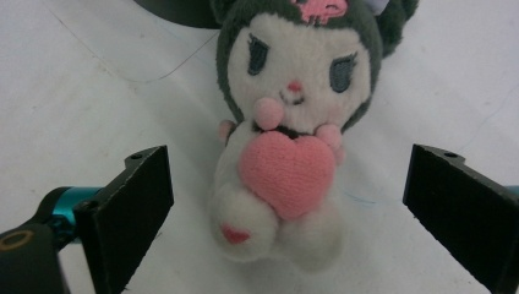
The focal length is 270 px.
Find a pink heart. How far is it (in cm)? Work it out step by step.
Location: (285, 165)
Edges: (256, 139), (322, 197)
Size in pixels = sqrt((322 - 256)**2 + (197 - 139)**2) = 88 px
Real size ~ 2.6 cm
Depth = focal length * real size / size in pixels = 270 * 2.6 / 88 = 8.0 cm
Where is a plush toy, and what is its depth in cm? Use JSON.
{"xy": [304, 48], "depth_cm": 8.1}
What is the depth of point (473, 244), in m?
0.070
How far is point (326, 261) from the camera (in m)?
0.080
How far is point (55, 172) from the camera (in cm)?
13.7
